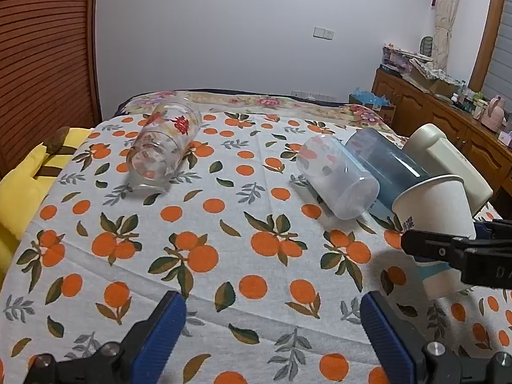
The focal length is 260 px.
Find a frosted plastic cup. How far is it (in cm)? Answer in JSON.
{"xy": [337, 177], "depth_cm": 24.1}
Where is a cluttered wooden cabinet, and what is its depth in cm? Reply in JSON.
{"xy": [449, 119], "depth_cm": 132.3}
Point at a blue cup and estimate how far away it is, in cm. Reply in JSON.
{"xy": [389, 171], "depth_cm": 26.0}
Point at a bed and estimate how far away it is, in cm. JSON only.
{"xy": [260, 102], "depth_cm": 126.1}
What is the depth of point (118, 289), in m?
0.163
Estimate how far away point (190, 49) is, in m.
1.619
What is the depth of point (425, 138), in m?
0.299
